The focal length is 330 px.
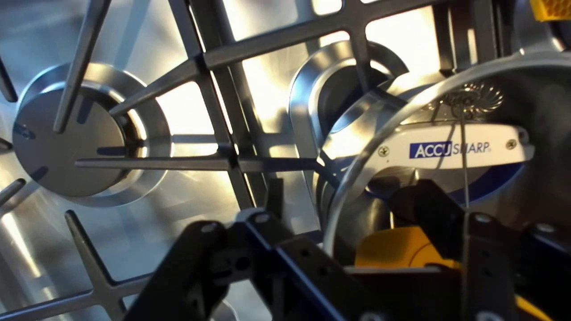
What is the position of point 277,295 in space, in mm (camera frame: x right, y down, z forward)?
(-3, 43, 104)

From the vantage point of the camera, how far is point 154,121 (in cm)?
29.2

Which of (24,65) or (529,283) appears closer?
(529,283)

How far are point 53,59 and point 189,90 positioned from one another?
11.3 centimetres

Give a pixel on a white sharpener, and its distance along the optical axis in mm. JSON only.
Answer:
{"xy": [468, 145], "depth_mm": 228}

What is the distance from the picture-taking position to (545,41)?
290 mm

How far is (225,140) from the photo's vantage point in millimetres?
263

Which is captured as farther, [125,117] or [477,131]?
[125,117]

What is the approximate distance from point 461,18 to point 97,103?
0.315 meters

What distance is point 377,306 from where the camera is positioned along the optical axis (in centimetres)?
7.3

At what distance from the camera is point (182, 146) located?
0.306 meters

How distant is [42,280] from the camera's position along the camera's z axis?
0.342 meters

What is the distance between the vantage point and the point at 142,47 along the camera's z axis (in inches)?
11.12

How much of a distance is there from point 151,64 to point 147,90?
0.067 metres

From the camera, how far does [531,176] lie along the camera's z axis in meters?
0.249

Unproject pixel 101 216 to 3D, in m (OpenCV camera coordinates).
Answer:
(-0.188, 0.056, 0.330)

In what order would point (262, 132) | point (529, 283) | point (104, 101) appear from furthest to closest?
1. point (262, 132)
2. point (104, 101)
3. point (529, 283)

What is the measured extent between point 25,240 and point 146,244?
117 mm
